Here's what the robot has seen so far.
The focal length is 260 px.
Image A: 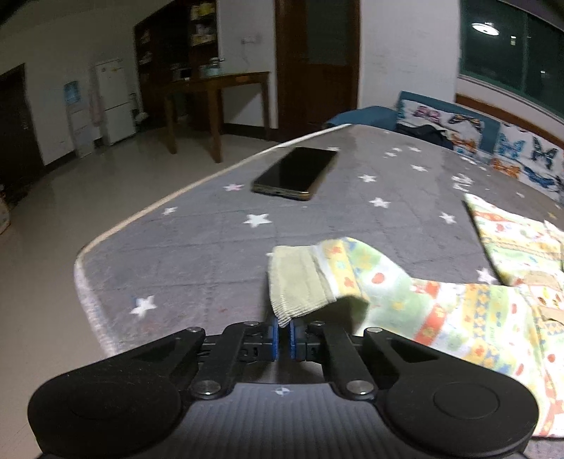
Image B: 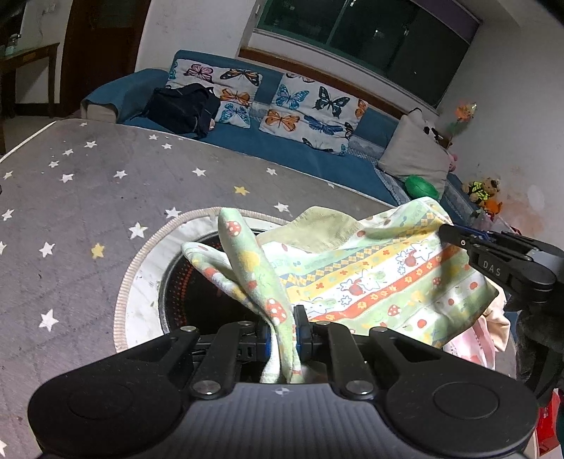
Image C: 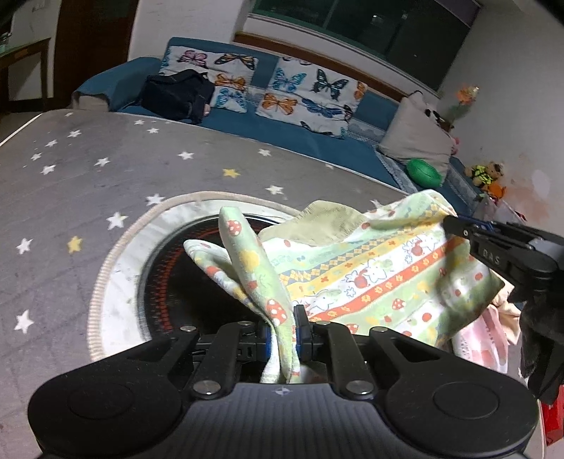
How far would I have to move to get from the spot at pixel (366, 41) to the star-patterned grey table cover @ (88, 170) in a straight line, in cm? roughly 262.3 centimetres
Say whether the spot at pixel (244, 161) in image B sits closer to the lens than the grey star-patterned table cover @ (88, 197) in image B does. no
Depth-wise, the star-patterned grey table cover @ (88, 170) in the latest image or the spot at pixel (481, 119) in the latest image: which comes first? the star-patterned grey table cover @ (88, 170) in the latest image
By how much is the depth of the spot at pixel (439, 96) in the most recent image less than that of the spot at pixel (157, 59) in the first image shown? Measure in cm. 95.7 centimetres
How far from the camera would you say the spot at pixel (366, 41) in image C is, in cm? roughly 182.2 centimetres
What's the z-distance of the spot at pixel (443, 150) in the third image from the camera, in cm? roughly 164.3 centimetres
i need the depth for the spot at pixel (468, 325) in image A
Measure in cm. roughly 14.2 centimetres
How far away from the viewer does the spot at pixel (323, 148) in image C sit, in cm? roughly 137.1 centimetres
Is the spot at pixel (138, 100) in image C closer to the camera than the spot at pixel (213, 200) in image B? no
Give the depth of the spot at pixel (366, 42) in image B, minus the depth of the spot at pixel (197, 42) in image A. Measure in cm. -63.4 centimetres
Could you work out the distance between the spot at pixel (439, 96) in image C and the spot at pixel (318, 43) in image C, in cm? roughly 134.6 centimetres
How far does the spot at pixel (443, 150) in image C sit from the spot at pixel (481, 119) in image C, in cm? roughly 55.2 centimetres
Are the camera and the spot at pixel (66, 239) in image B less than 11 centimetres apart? no
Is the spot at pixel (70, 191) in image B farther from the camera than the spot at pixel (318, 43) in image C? no
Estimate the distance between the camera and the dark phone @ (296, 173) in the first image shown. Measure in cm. roughly 34.3 centimetres
